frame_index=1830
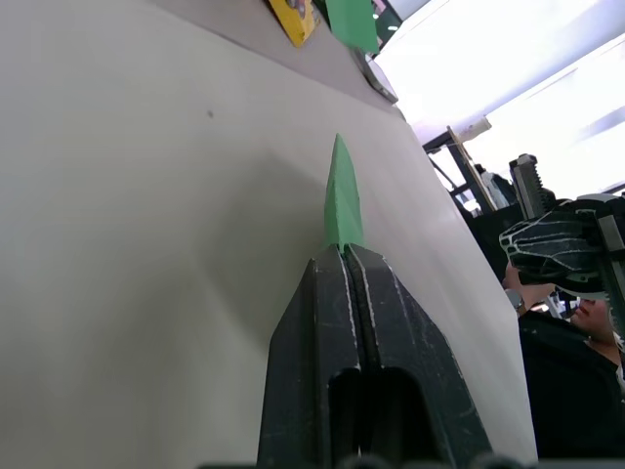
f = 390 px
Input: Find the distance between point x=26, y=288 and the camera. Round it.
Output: Its depth is about 8 cm.
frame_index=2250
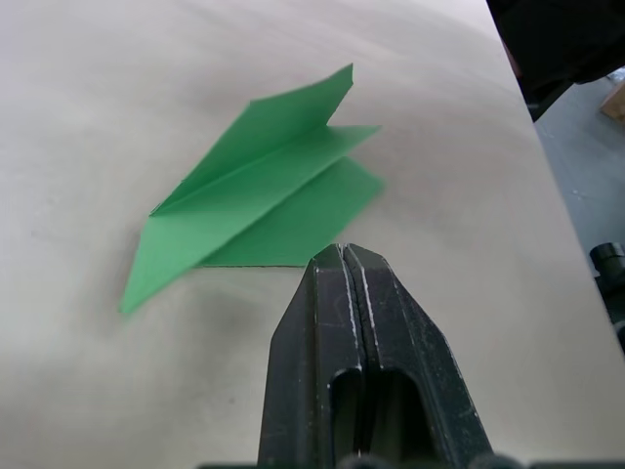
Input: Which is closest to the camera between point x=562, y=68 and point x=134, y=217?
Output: Point x=134, y=217 is closest.
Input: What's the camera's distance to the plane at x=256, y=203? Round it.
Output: The camera is 17 cm from the plane at x=256, y=203.
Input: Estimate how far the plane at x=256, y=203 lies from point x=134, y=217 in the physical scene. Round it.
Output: Roughly 5 cm in a straight line.
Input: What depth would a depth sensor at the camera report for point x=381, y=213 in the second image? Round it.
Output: Its depth is about 20 cm.
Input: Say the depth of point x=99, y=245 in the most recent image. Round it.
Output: Roughly 15 cm from the viewpoint.
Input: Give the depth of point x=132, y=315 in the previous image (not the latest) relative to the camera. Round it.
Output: Estimated at 9 cm.
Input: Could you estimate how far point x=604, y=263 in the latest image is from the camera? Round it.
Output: It's 57 cm away.
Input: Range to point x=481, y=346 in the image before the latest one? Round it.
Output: Approximately 29 cm.
